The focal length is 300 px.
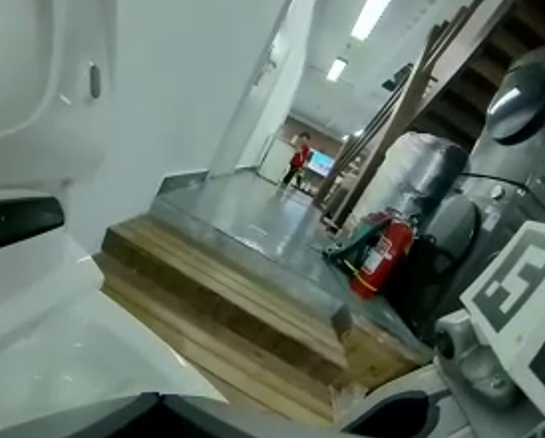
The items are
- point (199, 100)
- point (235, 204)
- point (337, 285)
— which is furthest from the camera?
point (235, 204)

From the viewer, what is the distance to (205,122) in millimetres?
1466

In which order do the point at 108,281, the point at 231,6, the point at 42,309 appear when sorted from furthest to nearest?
the point at 231,6, the point at 108,281, the point at 42,309

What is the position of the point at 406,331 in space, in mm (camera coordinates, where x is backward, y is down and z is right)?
(-1424, 503, 658)

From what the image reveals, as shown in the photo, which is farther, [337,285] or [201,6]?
[337,285]

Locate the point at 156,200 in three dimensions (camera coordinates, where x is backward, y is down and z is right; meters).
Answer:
(-1.265, -0.092, -0.502)

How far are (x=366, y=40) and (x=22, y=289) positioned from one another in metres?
4.17

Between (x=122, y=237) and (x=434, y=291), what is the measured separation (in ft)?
4.83

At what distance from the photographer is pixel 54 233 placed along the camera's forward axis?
28.8 centimetres

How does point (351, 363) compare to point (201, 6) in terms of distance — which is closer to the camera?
point (201, 6)

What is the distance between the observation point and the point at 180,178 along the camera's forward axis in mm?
1492

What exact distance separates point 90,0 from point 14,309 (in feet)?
1.18

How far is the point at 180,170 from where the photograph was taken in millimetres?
1428

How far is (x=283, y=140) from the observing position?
4.18 meters

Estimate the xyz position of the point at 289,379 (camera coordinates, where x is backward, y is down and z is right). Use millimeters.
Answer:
(-942, 517, 81)

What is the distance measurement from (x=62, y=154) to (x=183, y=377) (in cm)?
30.5

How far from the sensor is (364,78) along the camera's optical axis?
4079 mm

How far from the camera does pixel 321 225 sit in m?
2.81

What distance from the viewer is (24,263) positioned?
23.8 cm

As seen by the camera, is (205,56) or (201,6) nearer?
(201,6)

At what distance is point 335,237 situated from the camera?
8.581 feet

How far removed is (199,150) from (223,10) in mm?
730

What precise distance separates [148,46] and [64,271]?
642 mm
